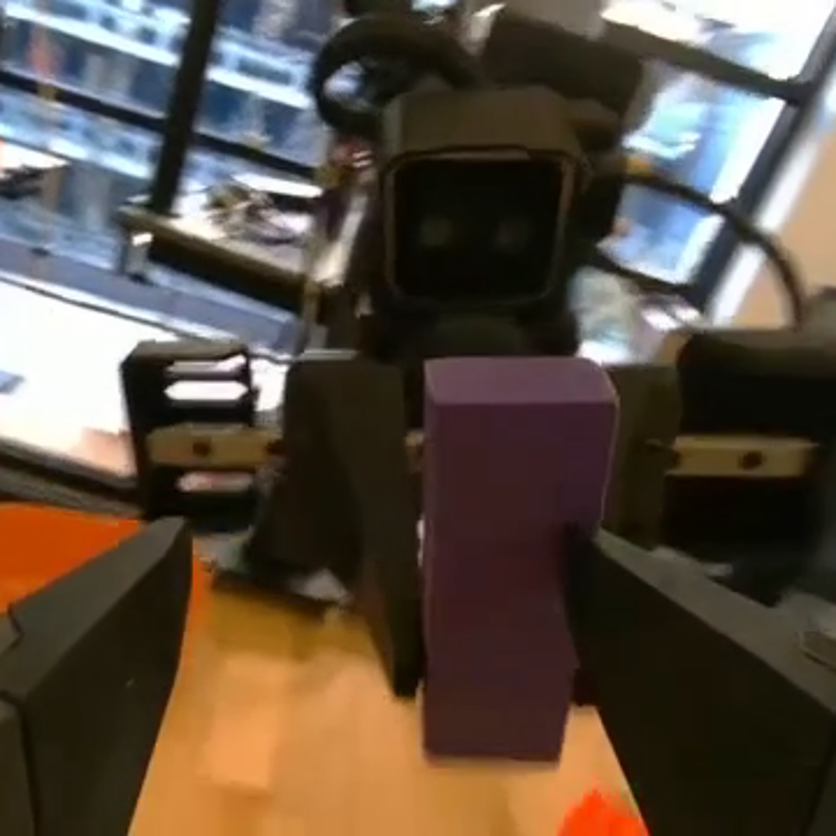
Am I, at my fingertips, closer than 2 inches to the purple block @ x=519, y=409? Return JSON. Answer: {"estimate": true}
